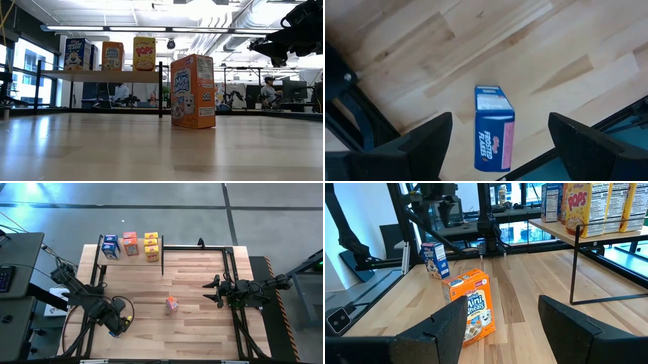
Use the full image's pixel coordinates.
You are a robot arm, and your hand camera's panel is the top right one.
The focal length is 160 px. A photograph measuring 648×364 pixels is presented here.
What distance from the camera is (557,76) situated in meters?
0.284

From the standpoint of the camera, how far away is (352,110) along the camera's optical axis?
0.825 feet

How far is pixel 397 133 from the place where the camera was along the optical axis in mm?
295

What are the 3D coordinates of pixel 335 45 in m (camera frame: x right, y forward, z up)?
(-0.234, 0.250, 0.071)

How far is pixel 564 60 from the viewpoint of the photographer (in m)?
0.277

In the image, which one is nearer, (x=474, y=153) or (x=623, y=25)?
(x=474, y=153)

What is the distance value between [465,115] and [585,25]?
9.89 inches

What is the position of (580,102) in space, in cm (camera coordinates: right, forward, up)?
(17.1, 30.0, -1.8)

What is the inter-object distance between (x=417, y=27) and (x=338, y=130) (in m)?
0.217

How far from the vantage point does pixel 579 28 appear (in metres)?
0.264

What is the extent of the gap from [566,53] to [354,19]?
0.336 m

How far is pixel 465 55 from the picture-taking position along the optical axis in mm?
266

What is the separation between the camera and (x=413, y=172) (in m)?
0.062

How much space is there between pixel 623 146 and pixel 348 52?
1.119 feet

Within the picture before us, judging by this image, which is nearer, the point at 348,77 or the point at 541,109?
the point at 348,77

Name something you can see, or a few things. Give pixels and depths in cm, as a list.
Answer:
- blue rectangular cardboard cereal box (494,127): 16.3 cm

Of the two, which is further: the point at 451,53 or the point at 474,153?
the point at 451,53

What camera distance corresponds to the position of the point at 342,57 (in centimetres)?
25.5
